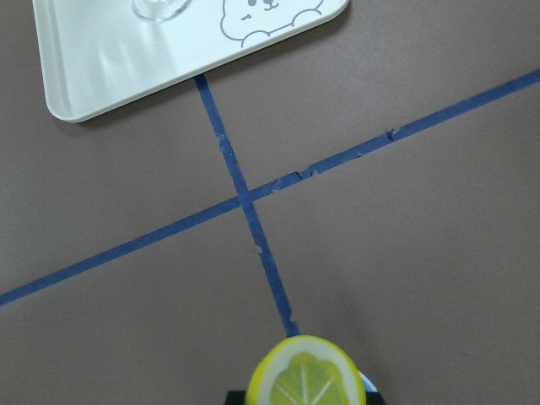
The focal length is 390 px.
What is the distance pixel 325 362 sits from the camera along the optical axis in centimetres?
14.7

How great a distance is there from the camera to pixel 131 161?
1.170 feet

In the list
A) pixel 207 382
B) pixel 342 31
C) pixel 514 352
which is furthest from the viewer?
pixel 342 31

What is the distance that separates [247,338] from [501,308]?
18.2cm

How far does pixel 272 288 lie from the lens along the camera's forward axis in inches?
11.92

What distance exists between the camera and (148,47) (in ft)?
1.264

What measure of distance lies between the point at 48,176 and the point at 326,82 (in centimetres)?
27.4

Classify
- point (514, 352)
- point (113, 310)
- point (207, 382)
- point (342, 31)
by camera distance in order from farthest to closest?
point (342, 31) > point (113, 310) > point (207, 382) > point (514, 352)

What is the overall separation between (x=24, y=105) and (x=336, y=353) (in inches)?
16.02

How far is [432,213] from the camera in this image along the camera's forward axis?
0.962ft

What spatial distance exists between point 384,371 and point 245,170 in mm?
187

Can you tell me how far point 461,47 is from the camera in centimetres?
32.1

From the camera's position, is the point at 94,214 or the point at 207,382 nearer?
the point at 207,382

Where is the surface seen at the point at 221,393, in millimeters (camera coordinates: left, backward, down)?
(37, -291, 144)

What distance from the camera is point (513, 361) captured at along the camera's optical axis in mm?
259

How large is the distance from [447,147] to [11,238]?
0.391 meters

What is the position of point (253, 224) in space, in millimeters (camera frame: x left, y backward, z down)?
(14, -319, 19)

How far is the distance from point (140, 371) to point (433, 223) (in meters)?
0.254

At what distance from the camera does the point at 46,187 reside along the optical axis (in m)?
0.368

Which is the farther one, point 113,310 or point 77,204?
point 77,204

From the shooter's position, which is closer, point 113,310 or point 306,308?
point 306,308

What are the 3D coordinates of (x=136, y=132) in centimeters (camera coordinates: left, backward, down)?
(12.5, -36.3, -6.4)

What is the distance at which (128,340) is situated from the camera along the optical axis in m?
0.315
